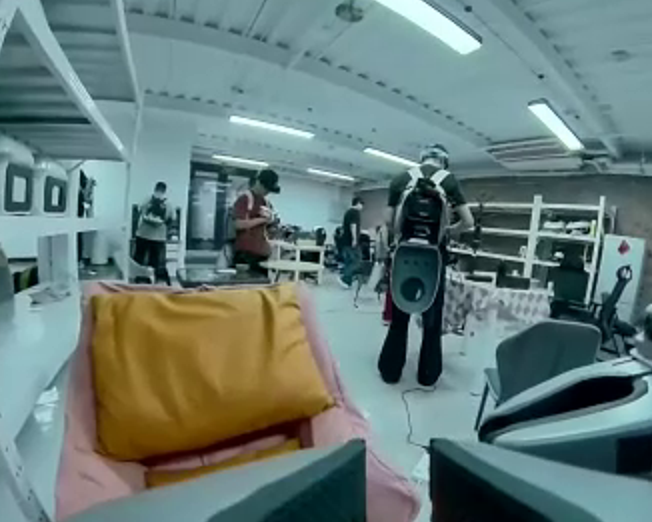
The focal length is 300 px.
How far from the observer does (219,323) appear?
0.675 metres

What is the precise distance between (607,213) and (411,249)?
11.647 feet

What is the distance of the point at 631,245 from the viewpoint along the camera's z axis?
8.116 feet

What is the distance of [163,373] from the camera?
567 millimetres

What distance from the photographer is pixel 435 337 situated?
6.125ft

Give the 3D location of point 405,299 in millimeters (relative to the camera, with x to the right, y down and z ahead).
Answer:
(473, 228, 1764)

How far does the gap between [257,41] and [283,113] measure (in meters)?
1.902

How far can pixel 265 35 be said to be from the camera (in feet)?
8.618

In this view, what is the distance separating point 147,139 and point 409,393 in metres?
5.684

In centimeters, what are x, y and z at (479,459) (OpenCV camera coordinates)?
(4.3, 5.9, 7.0)

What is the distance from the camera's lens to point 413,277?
68.60 inches

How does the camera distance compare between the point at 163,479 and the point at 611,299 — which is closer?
the point at 163,479

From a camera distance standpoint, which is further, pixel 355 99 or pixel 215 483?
pixel 355 99

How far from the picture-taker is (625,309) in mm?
2442

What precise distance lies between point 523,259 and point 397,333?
285.7 cm

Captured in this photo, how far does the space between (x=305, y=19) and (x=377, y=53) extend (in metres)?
0.769

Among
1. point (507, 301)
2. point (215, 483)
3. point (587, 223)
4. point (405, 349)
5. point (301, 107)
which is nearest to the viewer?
point (215, 483)

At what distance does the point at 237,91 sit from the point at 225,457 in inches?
175.72

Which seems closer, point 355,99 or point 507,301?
point 507,301

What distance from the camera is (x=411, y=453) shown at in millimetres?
1299

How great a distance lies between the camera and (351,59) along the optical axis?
2.885 metres

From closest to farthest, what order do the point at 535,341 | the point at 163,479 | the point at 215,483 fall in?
the point at 215,483 → the point at 163,479 → the point at 535,341

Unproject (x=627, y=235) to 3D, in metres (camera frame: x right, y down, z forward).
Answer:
(3.899, -0.471, 2.779)
